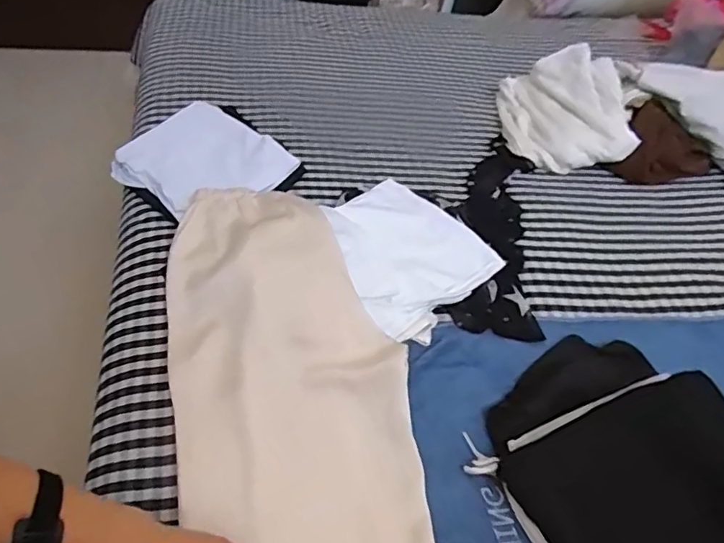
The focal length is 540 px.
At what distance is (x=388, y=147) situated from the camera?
1.166 meters

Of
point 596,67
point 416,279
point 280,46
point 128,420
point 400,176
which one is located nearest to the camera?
point 128,420

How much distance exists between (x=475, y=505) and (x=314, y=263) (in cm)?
36.3

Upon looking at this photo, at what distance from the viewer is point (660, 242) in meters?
1.127

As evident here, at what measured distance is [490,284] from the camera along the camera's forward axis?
35.58 inches

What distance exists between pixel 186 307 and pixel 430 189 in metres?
0.521

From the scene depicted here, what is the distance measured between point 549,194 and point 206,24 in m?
0.921

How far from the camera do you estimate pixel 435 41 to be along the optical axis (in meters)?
1.585

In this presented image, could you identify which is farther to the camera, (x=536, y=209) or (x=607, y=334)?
(x=536, y=209)

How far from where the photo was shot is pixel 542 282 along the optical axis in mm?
951

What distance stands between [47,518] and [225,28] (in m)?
1.300

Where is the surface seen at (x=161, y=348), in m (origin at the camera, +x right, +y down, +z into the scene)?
(-0.279, 0.108, 0.720)

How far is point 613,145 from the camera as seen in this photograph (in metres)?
1.166

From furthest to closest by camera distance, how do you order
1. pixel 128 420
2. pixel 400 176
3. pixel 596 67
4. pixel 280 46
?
pixel 280 46 → pixel 596 67 → pixel 400 176 → pixel 128 420

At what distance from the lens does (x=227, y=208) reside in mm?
840

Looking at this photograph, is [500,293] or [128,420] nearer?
[128,420]

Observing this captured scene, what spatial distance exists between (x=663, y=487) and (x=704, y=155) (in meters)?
0.841

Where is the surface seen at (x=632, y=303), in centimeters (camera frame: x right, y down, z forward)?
(43.3, 5.0, 97.2)

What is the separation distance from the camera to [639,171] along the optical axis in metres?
1.210

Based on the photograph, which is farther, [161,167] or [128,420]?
[161,167]

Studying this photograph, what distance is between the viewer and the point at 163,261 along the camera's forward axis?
0.810 m

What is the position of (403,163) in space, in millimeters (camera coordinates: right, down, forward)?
(78, -221, 1120)

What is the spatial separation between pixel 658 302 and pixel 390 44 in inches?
37.57
